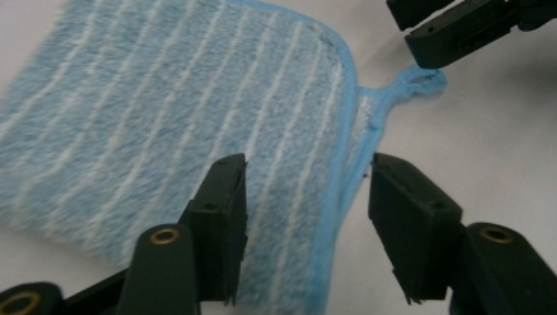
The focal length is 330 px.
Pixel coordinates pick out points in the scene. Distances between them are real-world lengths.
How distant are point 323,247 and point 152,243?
3.65 inches

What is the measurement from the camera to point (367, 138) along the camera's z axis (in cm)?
17.3

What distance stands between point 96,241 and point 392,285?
12.6 centimetres

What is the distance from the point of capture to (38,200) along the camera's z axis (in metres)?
0.139

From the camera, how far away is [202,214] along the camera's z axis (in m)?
0.072

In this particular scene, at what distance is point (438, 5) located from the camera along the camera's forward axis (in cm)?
17.9

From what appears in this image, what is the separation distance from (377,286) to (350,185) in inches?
1.84

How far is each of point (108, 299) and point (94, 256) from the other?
80mm

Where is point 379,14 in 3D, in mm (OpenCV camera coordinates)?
(68, -97, 222)

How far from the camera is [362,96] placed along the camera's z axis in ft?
0.612

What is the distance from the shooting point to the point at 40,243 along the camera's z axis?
0.131 meters

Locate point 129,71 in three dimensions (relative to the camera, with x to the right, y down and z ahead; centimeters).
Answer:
(-8.1, -4.7, 17.7)

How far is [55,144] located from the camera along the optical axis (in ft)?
0.499

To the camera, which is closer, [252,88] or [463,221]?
[463,221]

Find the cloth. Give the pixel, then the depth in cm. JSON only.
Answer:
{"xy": [141, 115], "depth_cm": 16.5}

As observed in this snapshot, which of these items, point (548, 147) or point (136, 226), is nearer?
point (136, 226)

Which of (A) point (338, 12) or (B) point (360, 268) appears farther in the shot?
(A) point (338, 12)

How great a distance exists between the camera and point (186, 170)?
0.504 ft
